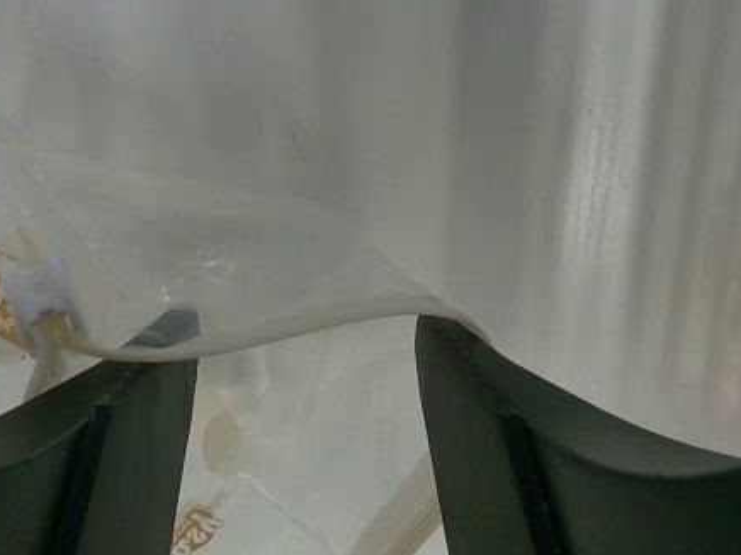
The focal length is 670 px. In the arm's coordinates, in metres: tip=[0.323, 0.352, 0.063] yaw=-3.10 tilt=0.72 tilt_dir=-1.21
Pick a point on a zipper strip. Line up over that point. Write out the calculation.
Zipper strip: at (272, 321)
Where the gripper would land: (350, 274)
Error right in the picture ≈ -0.023 m
Error up in the picture ≈ -0.015 m
Picture right, in the arm's axes = (cos(yaw), sin(yaw)) = (cos(-3.10), sin(-3.10)) = (-0.999, -0.042)
Picture up, in the arm's axes = (-sin(yaw), cos(yaw)) = (0.042, -0.999)
Move = error right × picture right + error up × picture up = -0.023 × (-0.999, -0.042) + (-0.015) × (0.042, -0.999) = (0.022, 0.016) m
Target = tip + move = (0.323, 0.352) + (0.022, 0.016) = (0.345, 0.368) m
Length of the move = √(0.022² + 0.016²) = 0.027 m
Lined up to begin with (within 0.02 m)? 0.027 ≥ 0.02, so no
